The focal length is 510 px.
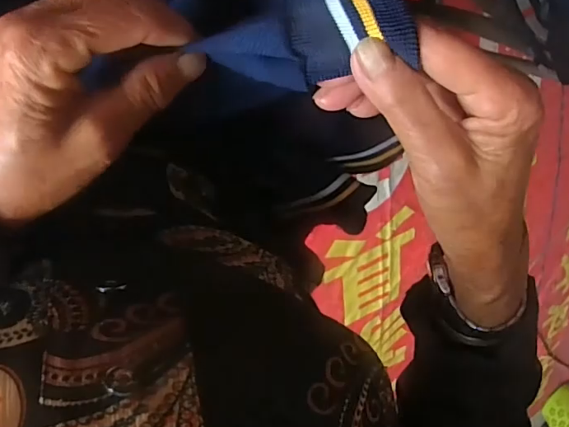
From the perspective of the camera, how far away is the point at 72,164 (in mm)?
175

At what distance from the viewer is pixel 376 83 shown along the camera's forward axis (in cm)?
19.0

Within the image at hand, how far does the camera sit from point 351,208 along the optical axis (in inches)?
14.00

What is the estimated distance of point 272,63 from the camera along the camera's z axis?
198 mm

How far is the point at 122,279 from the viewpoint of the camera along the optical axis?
21.9 centimetres

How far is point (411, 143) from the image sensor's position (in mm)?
196

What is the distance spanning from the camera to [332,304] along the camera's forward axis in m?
1.14

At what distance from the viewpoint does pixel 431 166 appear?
0.640 ft

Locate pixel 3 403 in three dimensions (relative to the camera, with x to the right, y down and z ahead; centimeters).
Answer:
(-9.7, 7.1, 15.3)

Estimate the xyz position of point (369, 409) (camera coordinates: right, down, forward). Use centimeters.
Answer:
(4.7, 9.1, 23.1)

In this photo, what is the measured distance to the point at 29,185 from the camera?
0.17 meters

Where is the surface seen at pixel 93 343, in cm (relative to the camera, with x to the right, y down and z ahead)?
(-7.3, 5.2, 18.4)
